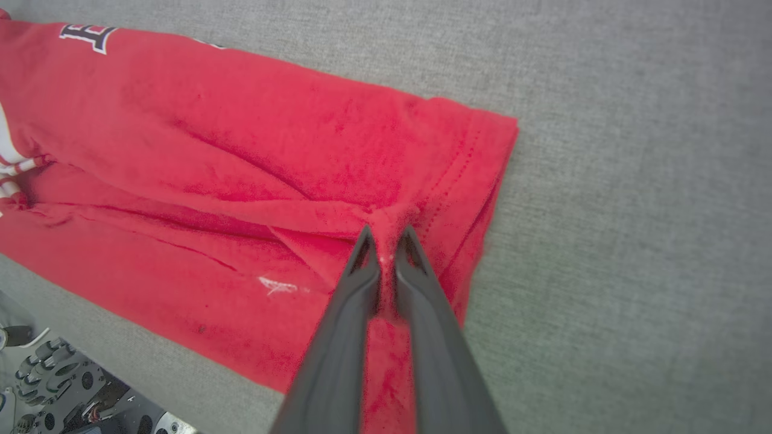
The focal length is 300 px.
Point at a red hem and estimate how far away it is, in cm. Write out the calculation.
Pixel: (473, 149)
Endpoints: (434, 247), (502, 116)
Span in the image = √((502 - 434)² + (247 - 116)²) = 148 px
True span ≈ 5.7 cm
Depth = focal length × true span / span in the image = 300 × 5.7 / 148 = 11.6 cm
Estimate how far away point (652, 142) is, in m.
0.11
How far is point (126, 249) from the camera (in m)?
0.16
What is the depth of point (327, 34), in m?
0.15
